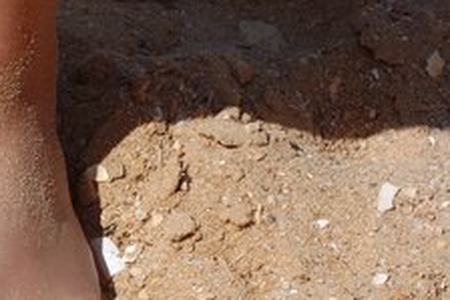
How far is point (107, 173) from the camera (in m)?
0.834
